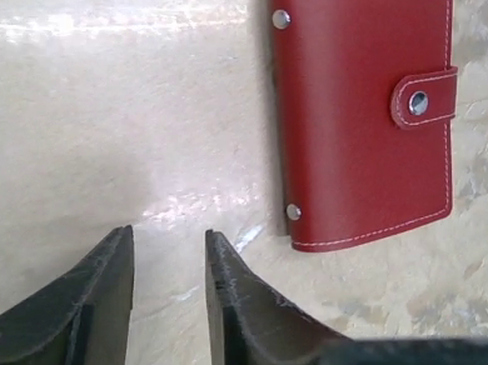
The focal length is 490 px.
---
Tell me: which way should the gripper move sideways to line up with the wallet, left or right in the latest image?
Right.
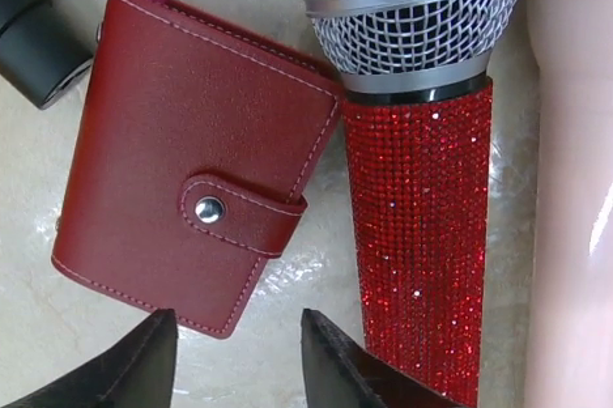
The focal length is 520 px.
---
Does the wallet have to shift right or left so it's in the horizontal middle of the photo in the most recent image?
Right.
